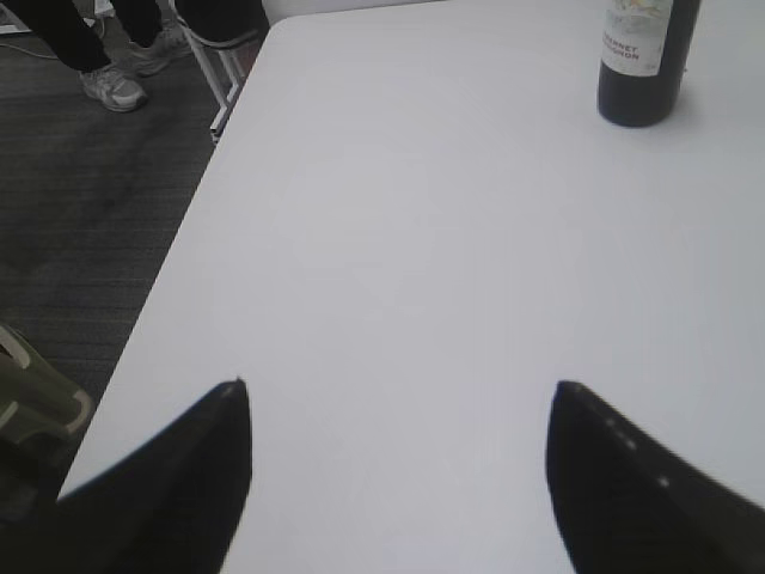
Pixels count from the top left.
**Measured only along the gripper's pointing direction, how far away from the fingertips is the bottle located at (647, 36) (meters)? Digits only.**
0.284

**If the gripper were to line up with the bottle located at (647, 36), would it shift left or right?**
right

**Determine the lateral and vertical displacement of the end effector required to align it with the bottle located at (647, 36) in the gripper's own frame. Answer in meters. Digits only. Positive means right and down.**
0.154, -0.080

